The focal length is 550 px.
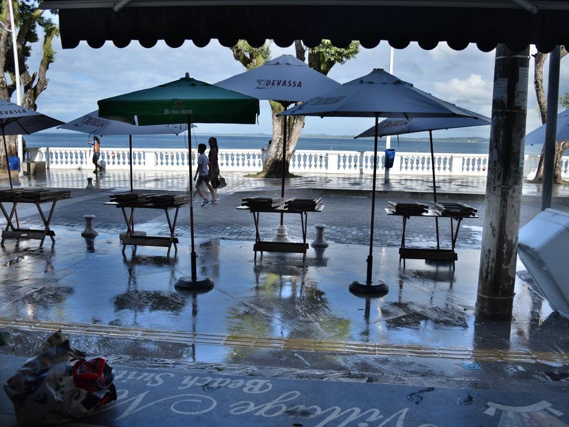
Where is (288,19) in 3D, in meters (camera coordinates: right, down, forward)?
(0.03, -1.59, 4.52)

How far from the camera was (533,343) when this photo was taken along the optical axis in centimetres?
559

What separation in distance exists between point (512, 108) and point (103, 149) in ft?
90.0

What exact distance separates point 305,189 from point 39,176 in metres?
12.5

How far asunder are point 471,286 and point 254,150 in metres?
20.7

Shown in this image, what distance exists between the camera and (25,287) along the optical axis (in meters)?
7.19

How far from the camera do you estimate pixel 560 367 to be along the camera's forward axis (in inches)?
197

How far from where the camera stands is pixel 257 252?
30.9 ft

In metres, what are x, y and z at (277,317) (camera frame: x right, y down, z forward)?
(-0.08, 1.18, 6.20)

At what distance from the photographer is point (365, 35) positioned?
4.52 metres

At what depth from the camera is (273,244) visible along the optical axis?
8.67 m

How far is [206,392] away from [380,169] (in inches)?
904

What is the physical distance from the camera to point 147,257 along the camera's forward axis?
29.9 ft

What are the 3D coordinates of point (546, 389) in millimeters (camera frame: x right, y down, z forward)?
(2161, 1449, 4533)

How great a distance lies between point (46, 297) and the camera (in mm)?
6799

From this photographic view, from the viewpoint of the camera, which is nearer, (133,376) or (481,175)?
(133,376)

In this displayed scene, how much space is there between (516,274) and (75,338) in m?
6.53

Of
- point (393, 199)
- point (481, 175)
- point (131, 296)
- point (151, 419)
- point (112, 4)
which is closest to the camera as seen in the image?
point (151, 419)

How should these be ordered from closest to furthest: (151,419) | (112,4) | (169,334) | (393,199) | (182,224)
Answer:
(151,419) < (112,4) < (169,334) < (182,224) < (393,199)

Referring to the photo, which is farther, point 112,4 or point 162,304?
point 162,304

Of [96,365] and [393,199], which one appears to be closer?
[96,365]

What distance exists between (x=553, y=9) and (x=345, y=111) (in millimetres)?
2449

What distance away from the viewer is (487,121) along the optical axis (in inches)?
288
